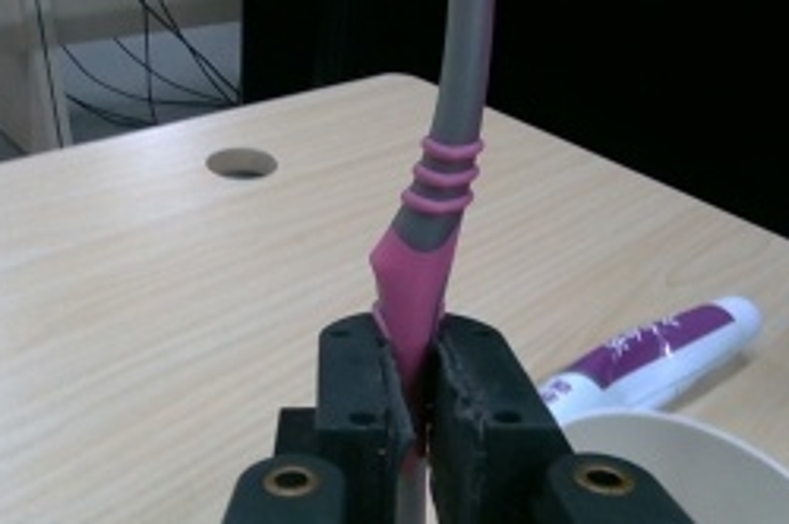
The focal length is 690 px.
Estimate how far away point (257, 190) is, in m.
0.455
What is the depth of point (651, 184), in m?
0.525
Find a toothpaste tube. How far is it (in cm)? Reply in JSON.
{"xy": [654, 361], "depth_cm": 31.4}
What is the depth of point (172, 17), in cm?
172.0
